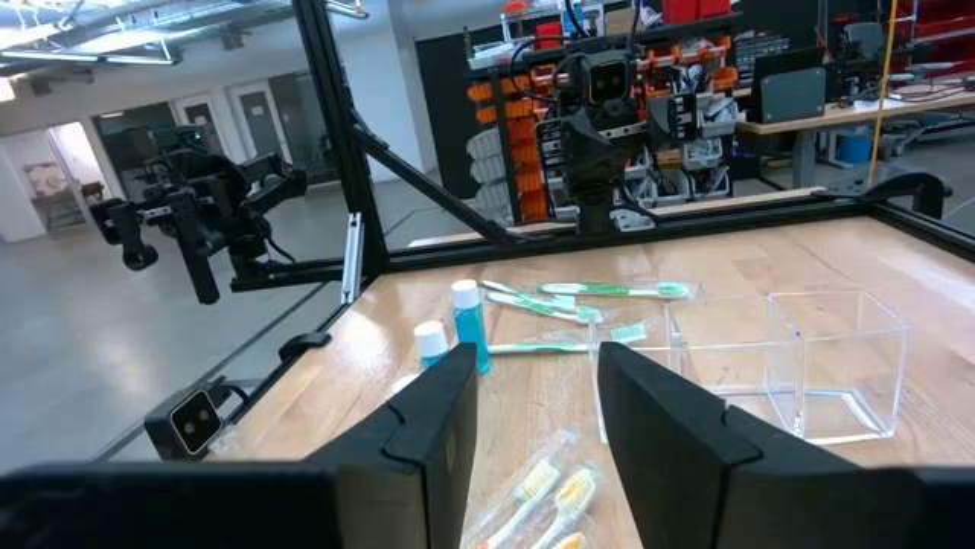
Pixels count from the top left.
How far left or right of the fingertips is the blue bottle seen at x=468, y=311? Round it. 3 cm to the left
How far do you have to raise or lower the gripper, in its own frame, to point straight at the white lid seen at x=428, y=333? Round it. 11 cm down
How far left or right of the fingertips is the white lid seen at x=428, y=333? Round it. 6 cm to the left
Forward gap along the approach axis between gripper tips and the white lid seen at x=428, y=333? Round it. 23 cm
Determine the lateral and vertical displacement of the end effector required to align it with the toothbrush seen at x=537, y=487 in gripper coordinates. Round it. 2 cm to the right, then 18 cm down
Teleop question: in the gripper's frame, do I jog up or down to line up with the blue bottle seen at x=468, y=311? down
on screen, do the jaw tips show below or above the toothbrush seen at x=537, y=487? above
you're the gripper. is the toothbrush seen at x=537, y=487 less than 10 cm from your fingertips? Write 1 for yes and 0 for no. 0
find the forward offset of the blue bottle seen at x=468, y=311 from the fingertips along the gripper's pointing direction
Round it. 31 cm
